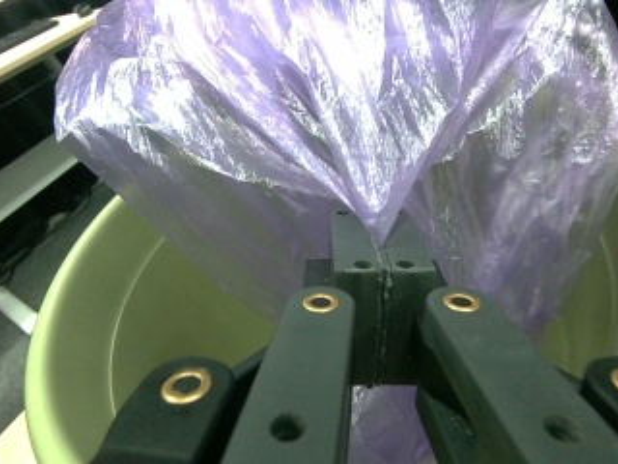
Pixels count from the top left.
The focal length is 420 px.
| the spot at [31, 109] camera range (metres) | 1.81 |
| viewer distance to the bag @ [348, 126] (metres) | 0.10 |
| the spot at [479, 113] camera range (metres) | 0.11 |
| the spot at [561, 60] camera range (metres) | 0.11 |
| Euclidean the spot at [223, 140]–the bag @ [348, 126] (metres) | 0.03 |
